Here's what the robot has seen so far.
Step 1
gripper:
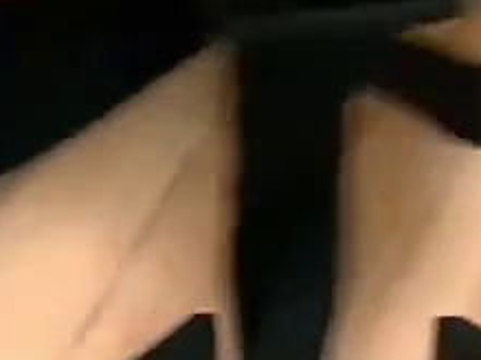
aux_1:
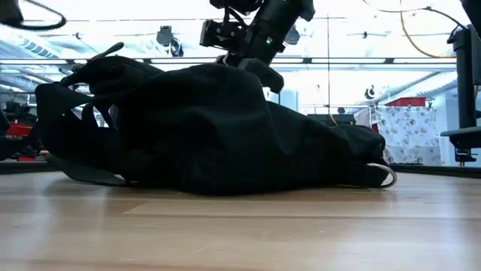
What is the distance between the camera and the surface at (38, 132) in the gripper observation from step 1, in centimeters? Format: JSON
{"value_cm": 18.9}

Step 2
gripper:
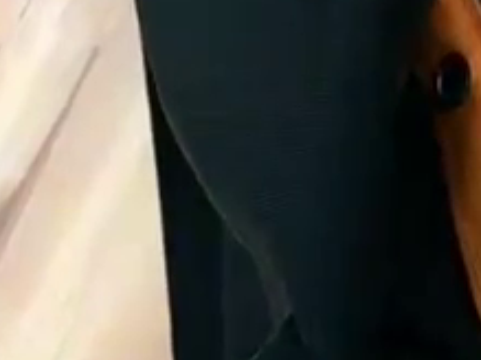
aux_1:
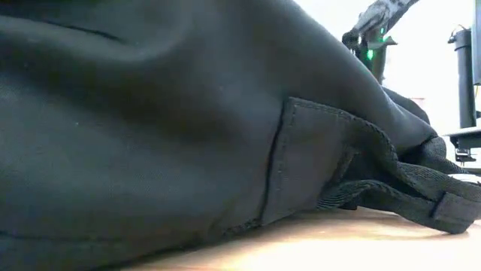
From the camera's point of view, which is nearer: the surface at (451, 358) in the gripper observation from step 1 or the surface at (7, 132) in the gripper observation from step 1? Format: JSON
{"value": "surface at (451, 358) in the gripper observation from step 1"}

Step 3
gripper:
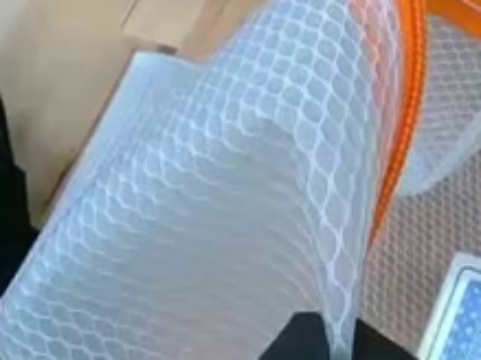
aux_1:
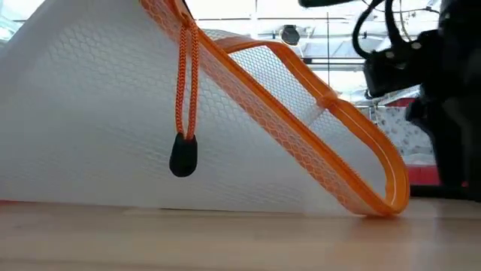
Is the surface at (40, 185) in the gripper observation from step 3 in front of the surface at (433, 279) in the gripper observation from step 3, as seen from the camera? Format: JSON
{"value": false}

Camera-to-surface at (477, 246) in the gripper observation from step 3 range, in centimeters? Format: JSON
{"value_cm": 25.4}

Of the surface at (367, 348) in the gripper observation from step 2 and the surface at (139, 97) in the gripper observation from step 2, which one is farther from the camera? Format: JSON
{"value": "surface at (139, 97) in the gripper observation from step 2"}

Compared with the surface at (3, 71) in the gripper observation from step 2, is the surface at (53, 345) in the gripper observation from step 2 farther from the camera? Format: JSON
{"value": false}

